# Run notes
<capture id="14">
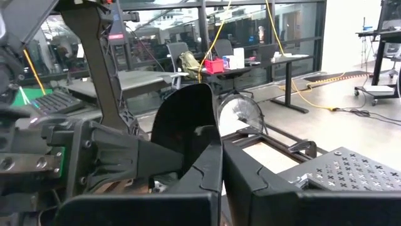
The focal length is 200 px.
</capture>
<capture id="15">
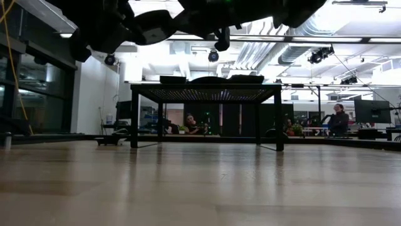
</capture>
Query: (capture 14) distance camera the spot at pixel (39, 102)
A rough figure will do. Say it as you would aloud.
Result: One hundred one centimetres
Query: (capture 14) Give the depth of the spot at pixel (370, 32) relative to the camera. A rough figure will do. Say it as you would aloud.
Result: Two hundred seventy-four centimetres
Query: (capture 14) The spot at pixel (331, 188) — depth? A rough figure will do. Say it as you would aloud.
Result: Twenty-three centimetres
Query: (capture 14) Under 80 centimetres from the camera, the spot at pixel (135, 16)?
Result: Nope
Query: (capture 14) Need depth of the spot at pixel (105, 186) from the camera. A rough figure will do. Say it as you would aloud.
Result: Fifteen centimetres
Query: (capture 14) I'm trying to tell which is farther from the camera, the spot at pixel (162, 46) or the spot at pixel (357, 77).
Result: The spot at pixel (357, 77)
